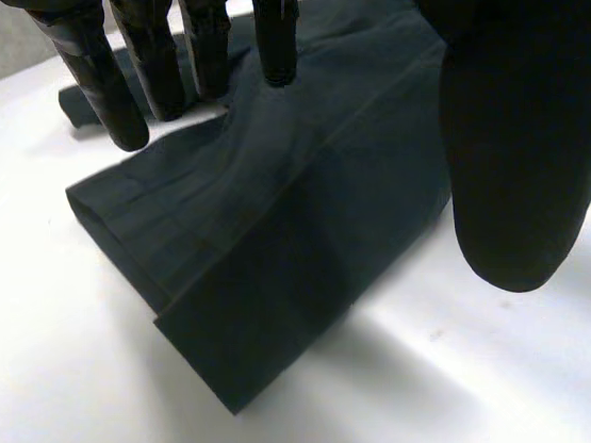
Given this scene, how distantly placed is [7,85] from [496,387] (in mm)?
723

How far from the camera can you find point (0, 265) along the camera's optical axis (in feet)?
0.85

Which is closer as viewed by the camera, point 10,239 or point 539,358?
point 539,358

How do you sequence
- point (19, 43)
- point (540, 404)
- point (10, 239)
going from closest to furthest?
point (540, 404) < point (10, 239) < point (19, 43)

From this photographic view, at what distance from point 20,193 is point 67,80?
0.950ft

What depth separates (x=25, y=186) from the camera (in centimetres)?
33.4

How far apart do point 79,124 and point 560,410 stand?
0.43 m

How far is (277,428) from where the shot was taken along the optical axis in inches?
6.72

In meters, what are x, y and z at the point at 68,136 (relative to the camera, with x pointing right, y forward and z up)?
(-0.218, 0.394, 0.081)

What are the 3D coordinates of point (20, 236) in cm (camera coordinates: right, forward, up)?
(-18.8, 28.0, -1.1)

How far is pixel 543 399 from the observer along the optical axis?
17.4cm

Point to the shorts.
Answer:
[264, 255]

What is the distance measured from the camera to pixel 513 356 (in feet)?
0.62

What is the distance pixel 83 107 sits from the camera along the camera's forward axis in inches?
15.98

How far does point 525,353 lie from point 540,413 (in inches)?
1.07

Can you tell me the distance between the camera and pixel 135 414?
17.8 centimetres

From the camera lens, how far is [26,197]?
32.0 centimetres

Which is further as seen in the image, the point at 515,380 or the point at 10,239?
the point at 10,239
